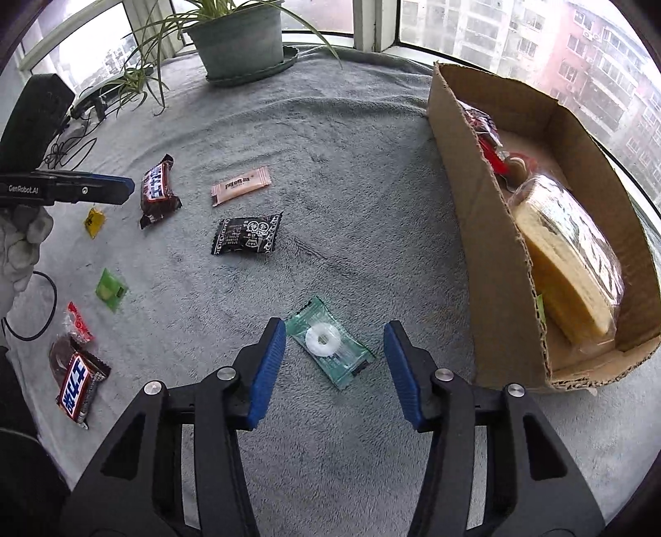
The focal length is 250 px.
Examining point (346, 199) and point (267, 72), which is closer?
point (346, 199)

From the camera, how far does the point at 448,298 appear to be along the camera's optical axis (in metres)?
0.134

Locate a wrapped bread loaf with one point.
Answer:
[569, 256]

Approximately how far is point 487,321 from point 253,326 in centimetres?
12.4

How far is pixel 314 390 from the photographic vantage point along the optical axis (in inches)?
4.63

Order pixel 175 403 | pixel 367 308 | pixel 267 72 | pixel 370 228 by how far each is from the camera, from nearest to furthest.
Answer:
pixel 175 403, pixel 367 308, pixel 370 228, pixel 267 72

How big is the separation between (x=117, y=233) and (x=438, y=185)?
28.0 cm

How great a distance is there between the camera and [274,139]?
0.674ft

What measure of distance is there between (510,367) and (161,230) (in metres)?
0.238

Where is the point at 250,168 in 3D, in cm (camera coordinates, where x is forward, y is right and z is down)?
(19.0, -6.6, -7.5)

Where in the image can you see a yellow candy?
(94, 222)

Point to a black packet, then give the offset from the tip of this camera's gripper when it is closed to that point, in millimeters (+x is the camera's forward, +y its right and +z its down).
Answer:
(247, 235), offset (20, -53, -52)

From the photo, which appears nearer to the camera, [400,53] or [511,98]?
[511,98]

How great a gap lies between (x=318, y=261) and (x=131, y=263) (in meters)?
0.153

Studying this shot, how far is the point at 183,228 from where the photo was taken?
0.553 ft

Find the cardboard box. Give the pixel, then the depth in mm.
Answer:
[491, 231], 102 mm

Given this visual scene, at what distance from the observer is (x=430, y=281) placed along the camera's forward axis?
14.0 cm

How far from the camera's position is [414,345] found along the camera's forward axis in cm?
12.5

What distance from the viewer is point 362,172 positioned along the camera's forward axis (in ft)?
0.588

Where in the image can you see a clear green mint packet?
[330,343]

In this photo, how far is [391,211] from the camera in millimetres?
162

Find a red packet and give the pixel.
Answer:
(78, 324)

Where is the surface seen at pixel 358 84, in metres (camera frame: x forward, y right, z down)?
(0.247, 0.032, -0.208)
